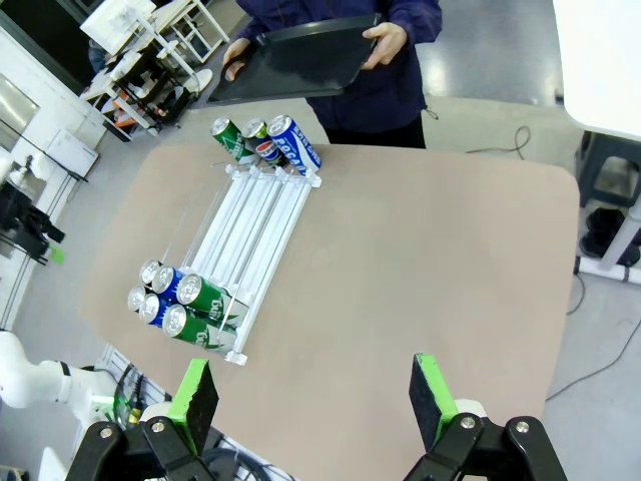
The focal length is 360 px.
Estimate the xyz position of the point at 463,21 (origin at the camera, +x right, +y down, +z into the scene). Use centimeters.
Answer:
(97.9, -157.4, 202.8)

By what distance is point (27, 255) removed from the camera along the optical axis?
3.24 m

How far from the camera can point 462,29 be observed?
78.56 inches

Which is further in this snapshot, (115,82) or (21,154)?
(21,154)

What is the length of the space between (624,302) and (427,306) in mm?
1161

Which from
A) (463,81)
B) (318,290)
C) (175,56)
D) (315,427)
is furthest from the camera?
(175,56)

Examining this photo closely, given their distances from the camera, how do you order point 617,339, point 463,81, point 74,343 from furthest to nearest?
point 74,343
point 463,81
point 617,339

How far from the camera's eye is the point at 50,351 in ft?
8.21

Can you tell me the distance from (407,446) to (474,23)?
2.55 meters

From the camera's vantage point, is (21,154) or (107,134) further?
(107,134)

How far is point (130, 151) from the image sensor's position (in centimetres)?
316.7

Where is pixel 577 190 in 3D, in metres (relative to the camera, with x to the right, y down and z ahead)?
(0.411, -0.095, 0.477)

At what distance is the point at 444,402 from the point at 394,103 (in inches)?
32.11

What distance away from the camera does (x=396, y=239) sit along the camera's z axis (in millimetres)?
581

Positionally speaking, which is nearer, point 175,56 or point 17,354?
point 17,354

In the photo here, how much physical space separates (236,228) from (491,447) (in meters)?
0.70

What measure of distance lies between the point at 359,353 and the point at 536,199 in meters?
0.37

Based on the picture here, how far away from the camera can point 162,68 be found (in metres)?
2.78

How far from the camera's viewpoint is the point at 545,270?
45.6 cm

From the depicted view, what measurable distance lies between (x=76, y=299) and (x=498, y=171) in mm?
3147

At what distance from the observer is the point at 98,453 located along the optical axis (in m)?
0.07

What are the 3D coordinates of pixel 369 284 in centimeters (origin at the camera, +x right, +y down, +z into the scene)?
(7.5, 5.4, 56.9)

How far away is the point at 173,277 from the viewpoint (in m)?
0.57
